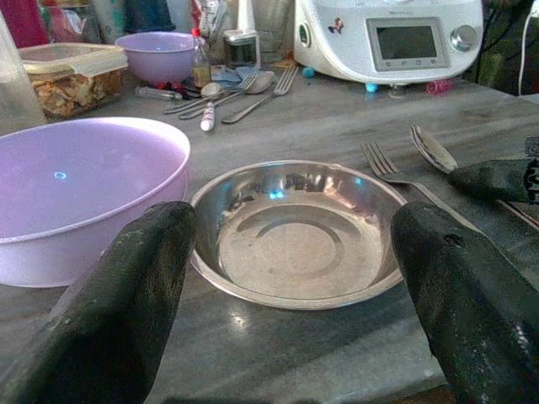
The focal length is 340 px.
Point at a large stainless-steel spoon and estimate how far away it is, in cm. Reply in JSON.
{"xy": [434, 153], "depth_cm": 30.9}
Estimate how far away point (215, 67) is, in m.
0.59
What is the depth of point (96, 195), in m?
0.24
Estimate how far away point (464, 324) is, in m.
0.07
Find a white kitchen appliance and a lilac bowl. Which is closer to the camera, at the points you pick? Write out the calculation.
White kitchen appliance: pixel (396, 42), depth ≈ 50.4 cm
Lilac bowl: pixel (79, 178), depth ≈ 23.8 cm
Depths: 23.8 < 50.4
Closer to the camera: lilac bowl
